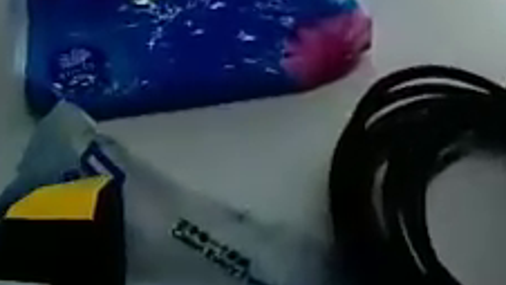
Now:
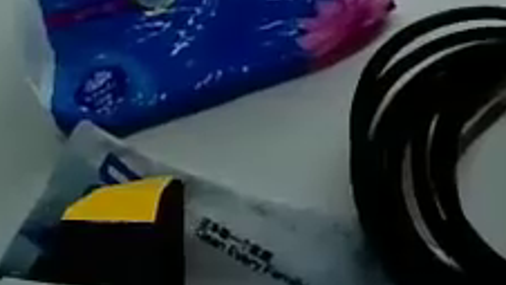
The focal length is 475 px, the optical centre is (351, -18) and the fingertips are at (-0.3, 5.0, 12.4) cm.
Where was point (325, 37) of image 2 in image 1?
[306, 63]
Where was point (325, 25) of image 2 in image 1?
[308, 52]
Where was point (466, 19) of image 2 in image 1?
[440, 75]
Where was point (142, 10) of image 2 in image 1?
out of view
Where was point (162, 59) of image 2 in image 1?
[144, 50]
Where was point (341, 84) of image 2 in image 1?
[319, 111]
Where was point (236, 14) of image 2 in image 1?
[222, 23]
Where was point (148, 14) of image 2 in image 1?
[135, 2]
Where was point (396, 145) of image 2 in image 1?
[368, 177]
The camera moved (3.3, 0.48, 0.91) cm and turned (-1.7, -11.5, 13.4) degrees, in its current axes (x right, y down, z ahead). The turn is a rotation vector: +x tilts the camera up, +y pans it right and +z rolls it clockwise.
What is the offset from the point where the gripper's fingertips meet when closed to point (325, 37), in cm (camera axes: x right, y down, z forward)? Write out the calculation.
Match in image 1: (306, 63)
Lens distortion: small
Corrected for the turn = (306, 63) rotated by (1.7, 11.5, -13.4) degrees = (419, 46)
Parallax in x = 419 - 325 = 94 px
Pixels from centre = 419 - 351 = 68 px
Depth = (focal length * move right - pixels from centre * move ahead) / parallax = (475 * 3.3 - 68 * 0.91) / 94 = (1567.5 - 61.88) / 94 = 1505.62 / 94 = 16.0 cm
Right of the camera = (x - centre x) * depth / focal length = (325 - 351) * 16.0 / 475 = -0.9 cm
Down from the camera = (y - centre y) * depth / focal length = (37 - (-18)) * 16.0 / 475 = 1.9 cm
Offset = (right, down, depth) - fingertips = (-0.9, 1.9, 16.0) - (-0.3, 5.0, 12.4) = (-0.6, -3.1, 3.6) cm
Between the fingers? no
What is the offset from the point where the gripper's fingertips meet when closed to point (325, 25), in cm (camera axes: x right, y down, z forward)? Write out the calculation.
Match in image 1: (308, 52)
Lens distortion: small
Corrected for the turn = (308, 52) rotated by (1.7, 11.5, -13.4) degrees = (419, 35)
Parallax in x = 419 - 325 = 94 px
Pixels from centre = 419 - 351 = 68 px
Depth = (focal length * move right - pixels from centre * move ahead) / parallax = (475 * 3.3 - 68 * 0.91) / 94 = (1567.5 - 61.88) / 94 = 1505.62 / 94 = 16.0 cm
Right of the camera = (x - centre x) * depth / focal length = (325 - 351) * 16.0 / 475 = -0.9 cm
Down from the camera = (y - centre y) * depth / focal length = (25 - (-18)) * 16.0 / 475 = 1.4 cm
Offset = (right, down, depth) - fingertips = (-0.9, 1.4, 16.0) - (-0.3, 5.0, 12.4) = (-0.6, -3.6, 3.6) cm
Between the fingers? no
